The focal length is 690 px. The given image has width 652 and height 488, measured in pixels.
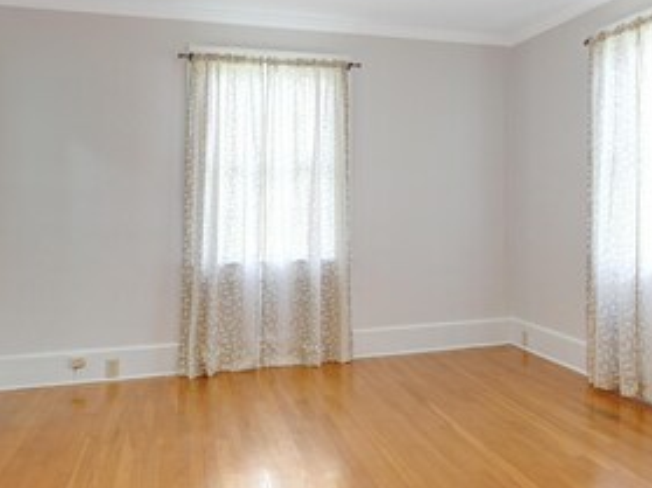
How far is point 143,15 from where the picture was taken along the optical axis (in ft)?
17.8

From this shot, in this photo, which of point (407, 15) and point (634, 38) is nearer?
point (634, 38)

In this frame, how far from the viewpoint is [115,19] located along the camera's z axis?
5.41 m

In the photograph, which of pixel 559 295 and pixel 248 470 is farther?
pixel 559 295

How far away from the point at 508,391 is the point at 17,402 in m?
3.23

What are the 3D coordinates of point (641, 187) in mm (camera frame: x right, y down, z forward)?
(1999, -353, 4108)

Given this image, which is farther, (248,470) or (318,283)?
(318,283)

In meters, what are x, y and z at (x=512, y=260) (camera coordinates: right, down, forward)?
(1.69, 0.14, 6.03)

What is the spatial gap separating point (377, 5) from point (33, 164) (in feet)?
8.97

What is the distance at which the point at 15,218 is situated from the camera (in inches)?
211

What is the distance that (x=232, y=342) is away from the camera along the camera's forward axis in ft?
18.3

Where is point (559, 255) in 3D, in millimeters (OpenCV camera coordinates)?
(1869, 93, 5301)

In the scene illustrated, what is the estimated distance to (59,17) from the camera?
17.5ft

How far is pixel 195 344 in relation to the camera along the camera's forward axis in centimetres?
548

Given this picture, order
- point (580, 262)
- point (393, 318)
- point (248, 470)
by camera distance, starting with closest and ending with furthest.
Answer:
1. point (248, 470)
2. point (580, 262)
3. point (393, 318)

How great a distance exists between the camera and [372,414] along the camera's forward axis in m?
4.34

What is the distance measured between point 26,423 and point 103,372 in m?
0.96

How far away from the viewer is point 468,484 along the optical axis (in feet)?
10.5

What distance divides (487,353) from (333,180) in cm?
194

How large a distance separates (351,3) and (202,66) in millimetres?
1230

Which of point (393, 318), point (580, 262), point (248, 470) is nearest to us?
point (248, 470)

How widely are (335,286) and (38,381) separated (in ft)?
7.17

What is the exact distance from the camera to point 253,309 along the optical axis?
221 inches
